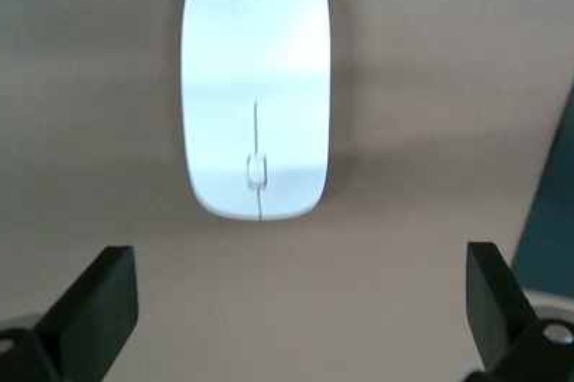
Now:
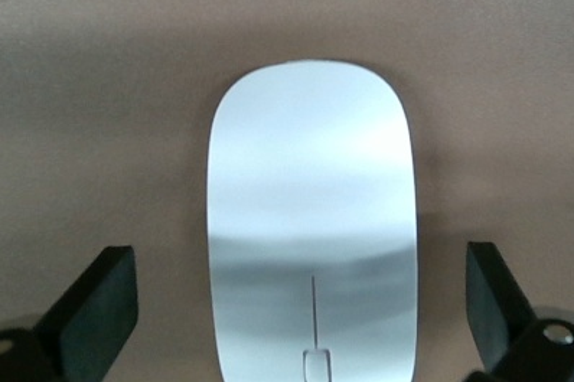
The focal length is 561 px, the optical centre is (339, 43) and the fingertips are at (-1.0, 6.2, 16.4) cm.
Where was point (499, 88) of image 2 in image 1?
out of view
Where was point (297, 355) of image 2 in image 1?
[243, 159]
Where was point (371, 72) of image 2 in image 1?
out of view
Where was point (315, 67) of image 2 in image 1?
out of view
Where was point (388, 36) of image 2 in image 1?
out of view
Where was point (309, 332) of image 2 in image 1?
[251, 143]
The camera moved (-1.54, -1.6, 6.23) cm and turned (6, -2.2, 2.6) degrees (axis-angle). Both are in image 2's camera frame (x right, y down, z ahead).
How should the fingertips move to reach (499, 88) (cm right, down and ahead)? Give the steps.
In image 1: out of view, so can't triangulate
Estimated depth ≈ 17.1 cm
Right of the camera = (x - centre x) × depth / focal length = (499 - 339) × 17.1 / 561 = 4.9 cm
Down from the camera = (y - centre y) × depth / focal length = (88 - 43) × 17.1 / 561 = 1.4 cm
From the fingertips = (right, down, depth) - fingertips = (4.9, 1.4, 17.1) - (-1.0, 6.2, 16.4) = (5.9, -4.8, 0.7) cm
If I closed now, would that point be between the fingertips? no
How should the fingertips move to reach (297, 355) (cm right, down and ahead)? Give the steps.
In image 1: (243, 159)
Lens distortion: small
Corrected for the turn = (243, 159) rotated by (-6, 2.2, -2.6) degrees = (269, 225)
Parallax in y = 225 - 355 = -130 px
Pixels from centre = 225 - 43 = 182 px
Depth = (focal length × move down - pixels from centre × move ahead) / parallax = (561 × (-1.6) - 182 × 6.23) / (-130) = (-897.6 - 1133.86) / (-130) = -2031.46 / (-130) = 15.6 cm
Right of the camera = (x - centre x) × depth / focal length = (297 - 339) × 15.6 / 561 = -1.2 cm
Down from the camera = (y - centre y) × depth / focal length = (355 - 43) × 15.6 / 561 = 8.7 cm
From the fingertips = (right, down, depth) - fingertips = (-1.2, 8.7, 15.6) - (-1.0, 6.2, 16.4) = (-0.2, 2.5, -0.8) cm
If I closed now, would that point be between the fingertips? no
